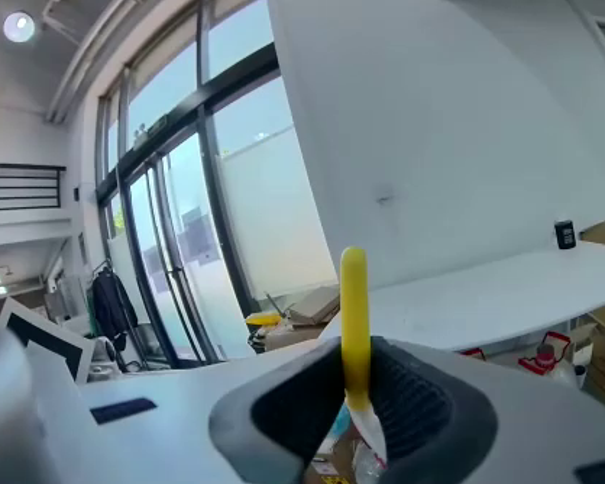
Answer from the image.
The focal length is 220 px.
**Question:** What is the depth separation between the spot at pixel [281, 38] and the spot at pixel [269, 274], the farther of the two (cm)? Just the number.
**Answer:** 60.7

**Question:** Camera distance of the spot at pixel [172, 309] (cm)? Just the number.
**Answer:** 229.5

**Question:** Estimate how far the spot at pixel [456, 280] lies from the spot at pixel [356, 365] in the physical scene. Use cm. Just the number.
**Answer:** 90.7

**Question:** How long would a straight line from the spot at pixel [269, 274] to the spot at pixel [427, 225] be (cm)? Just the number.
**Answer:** 122.9

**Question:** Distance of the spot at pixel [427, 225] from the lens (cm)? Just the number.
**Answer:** 93.8

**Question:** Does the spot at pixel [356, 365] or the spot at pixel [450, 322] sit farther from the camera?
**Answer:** spot at pixel [450, 322]

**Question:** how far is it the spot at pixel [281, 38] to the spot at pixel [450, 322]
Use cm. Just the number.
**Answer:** 179.8

